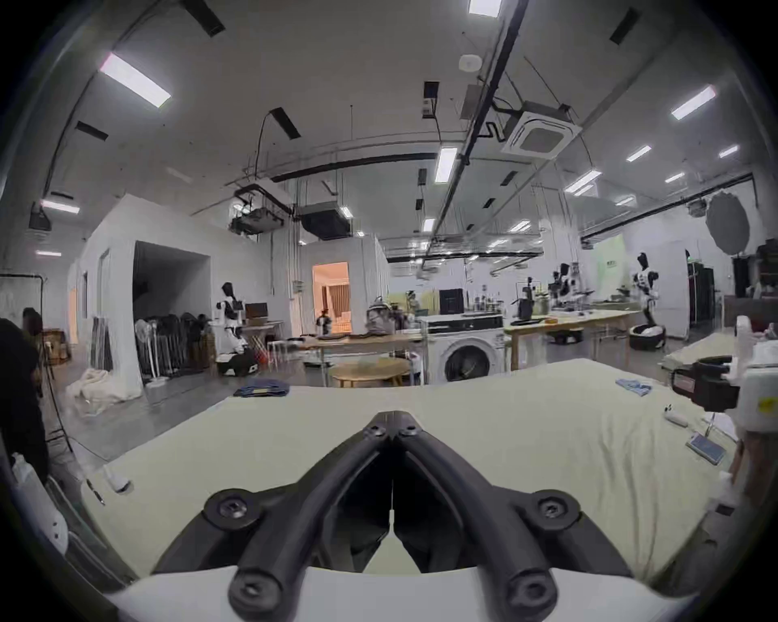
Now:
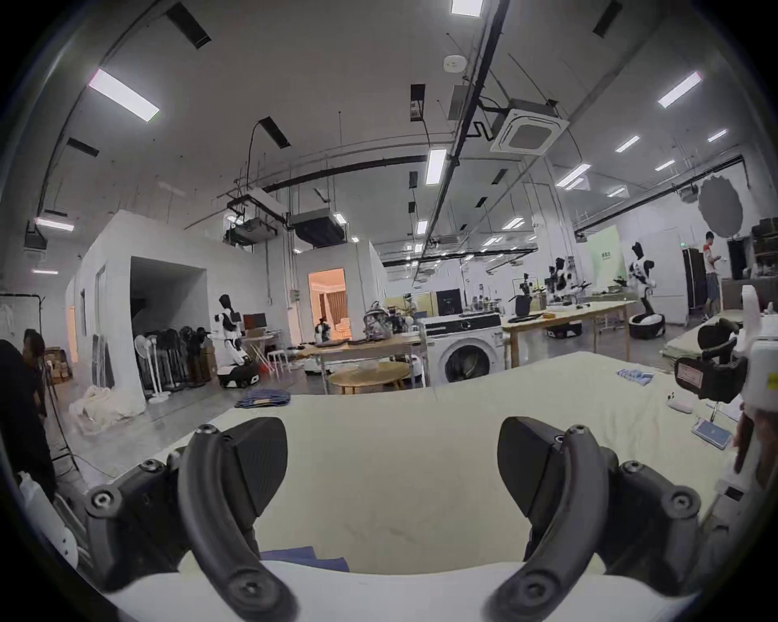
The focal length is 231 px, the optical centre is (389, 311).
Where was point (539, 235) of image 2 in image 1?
[546, 239]
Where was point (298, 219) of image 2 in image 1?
[304, 210]
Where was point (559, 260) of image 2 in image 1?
[564, 266]
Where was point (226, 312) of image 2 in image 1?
[228, 300]
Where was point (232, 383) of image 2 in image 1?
[231, 371]
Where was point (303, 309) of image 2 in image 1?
[305, 301]
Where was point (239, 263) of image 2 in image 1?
[243, 252]
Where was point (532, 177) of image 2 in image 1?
[541, 181]
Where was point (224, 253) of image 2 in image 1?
[229, 241]
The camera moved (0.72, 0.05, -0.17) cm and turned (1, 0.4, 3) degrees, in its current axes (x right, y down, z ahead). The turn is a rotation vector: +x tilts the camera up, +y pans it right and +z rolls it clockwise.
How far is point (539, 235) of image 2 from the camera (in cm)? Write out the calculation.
In image 1: (546, 239)
Lens distortion: too large to triangulate
Depth by eye ≈ 596.4 cm
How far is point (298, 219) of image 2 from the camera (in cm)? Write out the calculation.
In image 1: (304, 210)
Lens distortion: too large to triangulate
Depth by eye ≈ 517.8 cm
